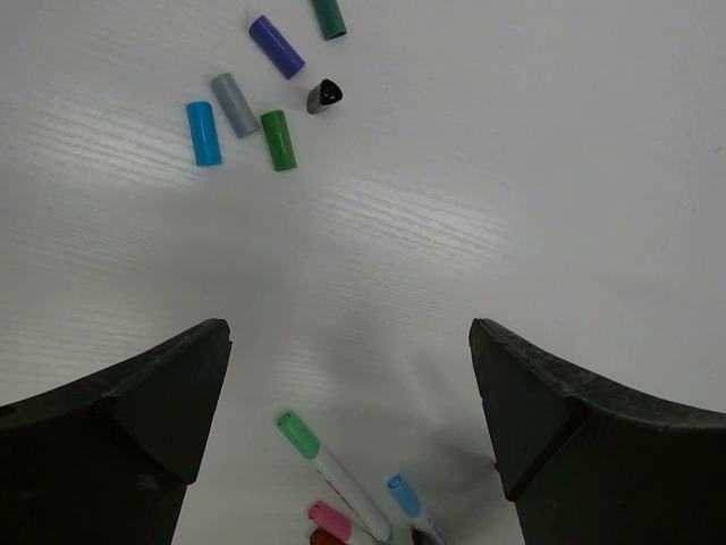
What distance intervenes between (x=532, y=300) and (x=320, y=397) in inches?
6.38

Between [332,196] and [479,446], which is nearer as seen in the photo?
[332,196]

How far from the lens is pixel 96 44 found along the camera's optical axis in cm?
20.3

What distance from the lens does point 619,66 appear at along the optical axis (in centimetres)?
30.2

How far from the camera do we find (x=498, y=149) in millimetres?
282

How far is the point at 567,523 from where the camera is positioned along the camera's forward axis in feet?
0.269

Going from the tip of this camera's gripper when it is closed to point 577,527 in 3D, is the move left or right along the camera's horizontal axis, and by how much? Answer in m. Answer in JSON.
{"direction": "right", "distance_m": 0.044}

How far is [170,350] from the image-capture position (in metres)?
0.112

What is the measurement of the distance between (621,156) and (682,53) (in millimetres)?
87

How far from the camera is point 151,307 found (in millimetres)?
232

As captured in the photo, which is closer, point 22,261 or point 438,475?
point 22,261

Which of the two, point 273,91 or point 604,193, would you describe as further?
point 604,193

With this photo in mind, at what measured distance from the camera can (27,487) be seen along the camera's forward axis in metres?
0.063

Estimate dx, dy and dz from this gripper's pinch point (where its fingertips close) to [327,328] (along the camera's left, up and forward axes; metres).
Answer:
(0.018, -0.014, 0.117)

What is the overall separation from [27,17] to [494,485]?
0.391 meters

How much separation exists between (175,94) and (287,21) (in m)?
0.069

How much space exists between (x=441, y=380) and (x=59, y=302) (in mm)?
227

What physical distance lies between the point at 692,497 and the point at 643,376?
0.368 meters

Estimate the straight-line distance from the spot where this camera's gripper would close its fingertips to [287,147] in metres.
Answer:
0.125

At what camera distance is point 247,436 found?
0.262 meters

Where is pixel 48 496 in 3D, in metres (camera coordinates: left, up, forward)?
(0.048, -0.033, 0.067)

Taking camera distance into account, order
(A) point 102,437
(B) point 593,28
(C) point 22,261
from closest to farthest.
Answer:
(A) point 102,437 < (C) point 22,261 < (B) point 593,28

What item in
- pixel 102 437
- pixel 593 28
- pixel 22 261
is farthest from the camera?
pixel 593 28

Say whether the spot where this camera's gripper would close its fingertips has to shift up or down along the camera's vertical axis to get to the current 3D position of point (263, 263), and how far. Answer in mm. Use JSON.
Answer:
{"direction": "up", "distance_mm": 25}

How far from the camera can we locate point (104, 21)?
20.3 centimetres

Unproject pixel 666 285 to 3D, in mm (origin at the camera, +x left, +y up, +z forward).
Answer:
(-242, -5, 355)

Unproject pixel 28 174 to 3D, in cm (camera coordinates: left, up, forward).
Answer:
(15.7, 4.9, 20.4)
